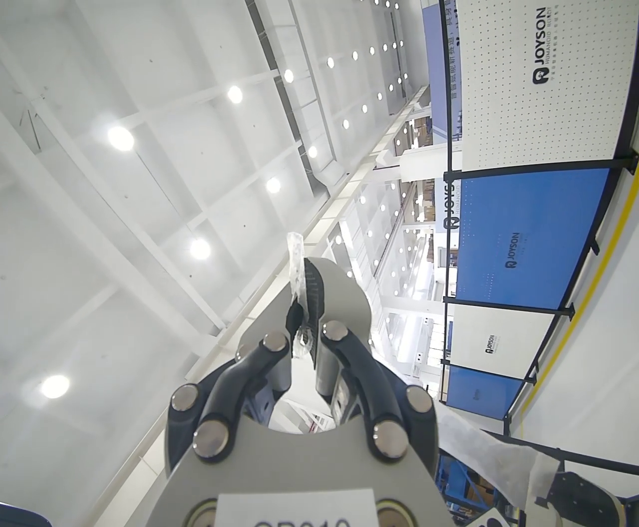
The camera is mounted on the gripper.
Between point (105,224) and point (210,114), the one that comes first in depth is point (105,224).
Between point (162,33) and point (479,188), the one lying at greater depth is point (162,33).
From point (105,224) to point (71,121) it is 4.7 ft.
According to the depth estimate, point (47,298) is 9.6 ft from the camera.
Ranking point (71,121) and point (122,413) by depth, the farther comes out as point (122,413).
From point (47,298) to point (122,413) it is 6.4 ft.
